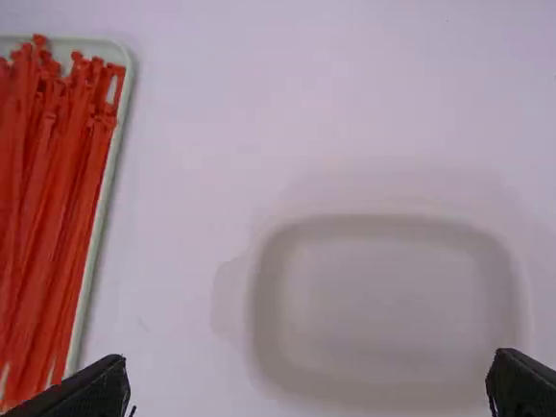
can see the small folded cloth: No
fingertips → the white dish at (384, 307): 20.8 centimeters
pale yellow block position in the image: Not in the image
